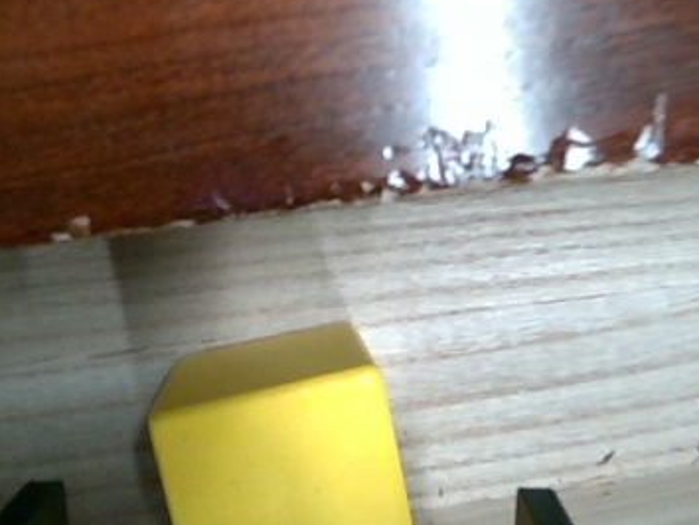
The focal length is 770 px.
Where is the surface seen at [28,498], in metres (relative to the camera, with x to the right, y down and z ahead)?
(-0.059, 0.043, 0.141)

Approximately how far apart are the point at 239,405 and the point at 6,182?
0.071 metres

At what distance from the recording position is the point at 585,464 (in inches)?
8.81

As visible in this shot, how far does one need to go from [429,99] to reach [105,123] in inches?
1.97

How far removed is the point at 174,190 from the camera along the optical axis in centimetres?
11.7

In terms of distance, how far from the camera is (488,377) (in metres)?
0.217

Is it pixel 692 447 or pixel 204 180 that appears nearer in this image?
pixel 204 180

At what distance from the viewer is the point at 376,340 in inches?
8.34

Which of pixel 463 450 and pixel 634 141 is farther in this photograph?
pixel 463 450

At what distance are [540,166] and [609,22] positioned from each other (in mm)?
26

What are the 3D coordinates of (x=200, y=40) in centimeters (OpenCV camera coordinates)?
(-2.3, -3.4, 11.5)

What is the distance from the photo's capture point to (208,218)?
118 millimetres

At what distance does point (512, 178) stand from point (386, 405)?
0.067 m

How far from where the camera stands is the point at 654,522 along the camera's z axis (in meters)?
0.205

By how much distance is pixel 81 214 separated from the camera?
11.6cm

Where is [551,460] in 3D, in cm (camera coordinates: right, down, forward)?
(5.8, 5.7, 22.2)

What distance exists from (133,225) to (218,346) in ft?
0.311

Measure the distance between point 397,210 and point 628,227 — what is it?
0.067 m

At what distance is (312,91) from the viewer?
0.118 m

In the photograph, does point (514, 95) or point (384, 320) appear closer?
point (514, 95)

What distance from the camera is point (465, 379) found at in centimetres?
21.6
